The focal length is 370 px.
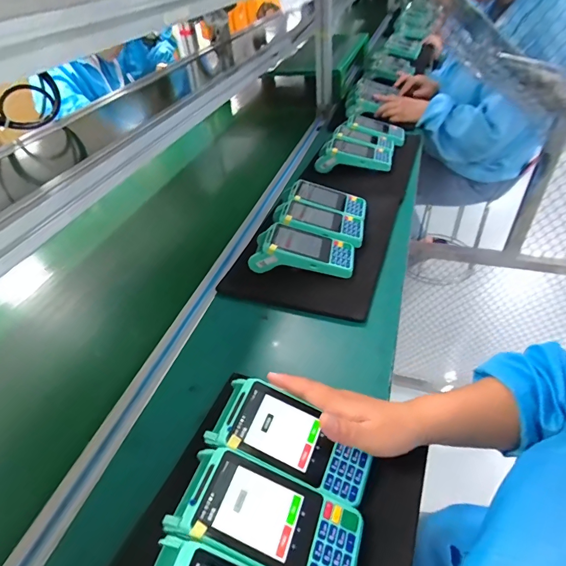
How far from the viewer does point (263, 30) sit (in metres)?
1.749

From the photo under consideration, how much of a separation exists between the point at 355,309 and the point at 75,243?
64.09 inches

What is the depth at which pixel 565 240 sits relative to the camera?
771 millimetres

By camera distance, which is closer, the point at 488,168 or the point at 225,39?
the point at 225,39

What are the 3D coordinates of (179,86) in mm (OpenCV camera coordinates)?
(-514, -973, 1813)

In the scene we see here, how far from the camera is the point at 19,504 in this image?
1484 millimetres

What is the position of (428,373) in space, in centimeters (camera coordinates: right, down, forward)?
(46.7, 29.1, 117.9)

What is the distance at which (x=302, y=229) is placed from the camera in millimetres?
637

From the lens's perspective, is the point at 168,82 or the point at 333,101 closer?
the point at 333,101

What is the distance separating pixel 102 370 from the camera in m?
1.910

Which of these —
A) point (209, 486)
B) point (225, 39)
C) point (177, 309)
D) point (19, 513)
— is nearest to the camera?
point (209, 486)

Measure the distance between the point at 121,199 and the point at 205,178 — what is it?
420 mm

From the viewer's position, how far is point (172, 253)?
1993 mm

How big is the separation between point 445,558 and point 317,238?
0.458 metres

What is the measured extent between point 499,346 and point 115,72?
1.690 meters

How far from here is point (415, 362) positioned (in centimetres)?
114.8

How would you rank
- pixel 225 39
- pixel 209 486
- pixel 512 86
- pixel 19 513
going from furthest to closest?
pixel 19 513, pixel 225 39, pixel 512 86, pixel 209 486

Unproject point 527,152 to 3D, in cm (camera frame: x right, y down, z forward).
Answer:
(81.4, -43.2, 122.0)

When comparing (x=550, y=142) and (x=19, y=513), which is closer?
(x=550, y=142)

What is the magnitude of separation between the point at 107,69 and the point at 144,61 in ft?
1.220

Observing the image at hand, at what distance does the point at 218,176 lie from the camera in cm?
173.9

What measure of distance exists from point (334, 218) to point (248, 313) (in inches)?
10.07

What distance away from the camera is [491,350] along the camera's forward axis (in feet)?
3.489
